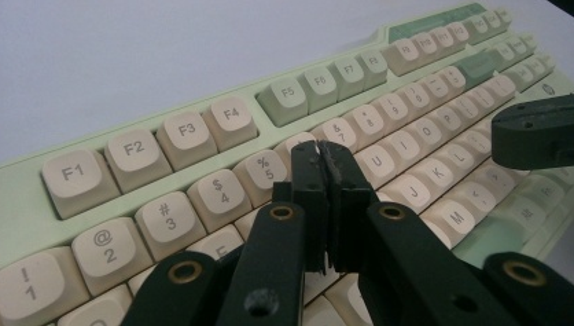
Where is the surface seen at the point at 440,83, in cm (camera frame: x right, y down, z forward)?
(8.5, -4.4, 16.5)

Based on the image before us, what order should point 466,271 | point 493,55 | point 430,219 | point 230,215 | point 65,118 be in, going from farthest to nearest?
point 493,55, point 65,118, point 430,219, point 230,215, point 466,271

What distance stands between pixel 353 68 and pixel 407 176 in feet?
0.20

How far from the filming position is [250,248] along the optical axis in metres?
0.06

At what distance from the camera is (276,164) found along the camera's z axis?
4.47 inches

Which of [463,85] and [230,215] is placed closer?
[230,215]

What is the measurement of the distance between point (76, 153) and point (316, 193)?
0.08 m

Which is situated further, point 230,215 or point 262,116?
point 262,116

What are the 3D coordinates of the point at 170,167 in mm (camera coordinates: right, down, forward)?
(-42, 1, 109)

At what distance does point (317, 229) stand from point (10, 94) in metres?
0.17

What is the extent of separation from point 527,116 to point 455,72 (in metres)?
0.06

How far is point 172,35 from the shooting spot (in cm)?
19.1

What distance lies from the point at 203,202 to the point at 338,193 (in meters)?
0.05

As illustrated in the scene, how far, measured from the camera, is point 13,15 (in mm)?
170

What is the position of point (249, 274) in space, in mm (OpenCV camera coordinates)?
(-7, 20, 53)

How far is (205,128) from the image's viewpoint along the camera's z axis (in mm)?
111

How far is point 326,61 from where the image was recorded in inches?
6.12

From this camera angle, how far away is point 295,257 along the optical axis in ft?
0.19

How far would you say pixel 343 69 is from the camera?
14.6 centimetres

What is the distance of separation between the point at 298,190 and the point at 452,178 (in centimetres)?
9.5

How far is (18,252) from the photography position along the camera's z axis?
86mm

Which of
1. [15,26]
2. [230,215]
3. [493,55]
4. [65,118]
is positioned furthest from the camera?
[493,55]
